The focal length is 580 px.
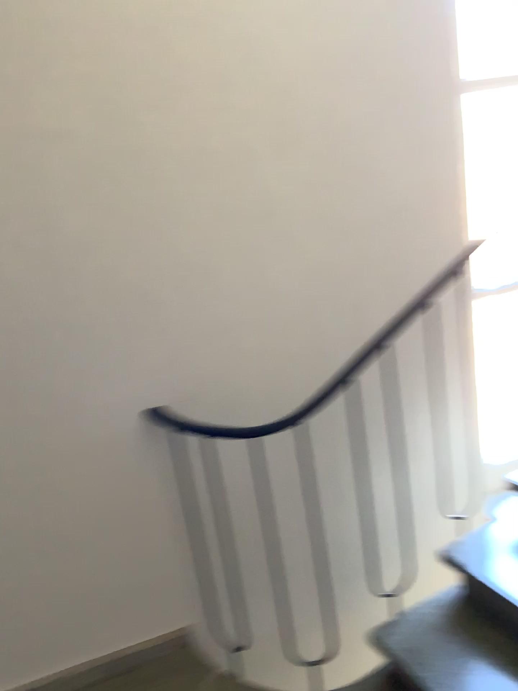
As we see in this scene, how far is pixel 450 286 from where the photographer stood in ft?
7.25

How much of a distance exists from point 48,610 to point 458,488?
1637mm

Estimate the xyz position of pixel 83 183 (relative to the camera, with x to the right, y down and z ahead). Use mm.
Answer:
(-511, -453, 1691)

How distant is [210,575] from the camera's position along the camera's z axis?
210cm

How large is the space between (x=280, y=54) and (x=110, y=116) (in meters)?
0.57

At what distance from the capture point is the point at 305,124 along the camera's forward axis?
187 centimetres

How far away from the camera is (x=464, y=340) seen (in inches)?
89.9

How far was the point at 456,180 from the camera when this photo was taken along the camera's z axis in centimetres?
213

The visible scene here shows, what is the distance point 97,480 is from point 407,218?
141cm

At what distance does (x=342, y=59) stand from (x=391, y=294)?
0.81 metres

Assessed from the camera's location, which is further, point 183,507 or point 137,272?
point 183,507

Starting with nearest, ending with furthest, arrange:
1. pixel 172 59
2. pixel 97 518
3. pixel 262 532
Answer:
1. pixel 172 59
2. pixel 97 518
3. pixel 262 532

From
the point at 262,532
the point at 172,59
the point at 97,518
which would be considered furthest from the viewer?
the point at 262,532

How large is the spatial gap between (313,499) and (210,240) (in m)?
1.06

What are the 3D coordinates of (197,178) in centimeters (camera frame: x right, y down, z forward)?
(-19, -50, 180)

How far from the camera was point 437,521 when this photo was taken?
2391 mm

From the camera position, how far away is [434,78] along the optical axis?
2.00 meters

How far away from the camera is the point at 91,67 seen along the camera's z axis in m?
1.64

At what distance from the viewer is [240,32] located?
1748 mm

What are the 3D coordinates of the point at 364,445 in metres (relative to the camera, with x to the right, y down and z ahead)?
(0.41, 0.41, 2.22)

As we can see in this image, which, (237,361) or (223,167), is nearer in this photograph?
(223,167)

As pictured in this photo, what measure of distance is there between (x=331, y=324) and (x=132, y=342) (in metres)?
0.70

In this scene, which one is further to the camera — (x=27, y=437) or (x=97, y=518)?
(x=97, y=518)
